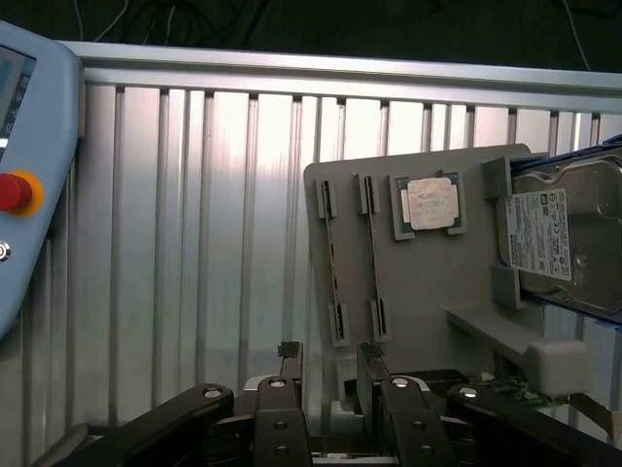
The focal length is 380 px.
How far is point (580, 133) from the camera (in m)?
0.354
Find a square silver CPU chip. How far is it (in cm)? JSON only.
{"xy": [431, 204], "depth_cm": 33.1}
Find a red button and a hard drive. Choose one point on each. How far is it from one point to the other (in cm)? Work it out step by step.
Red button: at (18, 189), depth ~ 28.6 cm
Hard drive: at (560, 238), depth ~ 25.8 cm
Difference across the image ~ 39.2 cm
Depth difference = 28.6 - 25.8 = 2.8 cm
Total distance = sqrt(difference across the image**2 + depth difference**2) = sqrt(39.2**2 + 2.8**2) = 39.3 cm
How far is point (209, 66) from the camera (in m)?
0.341
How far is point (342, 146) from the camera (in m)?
0.348
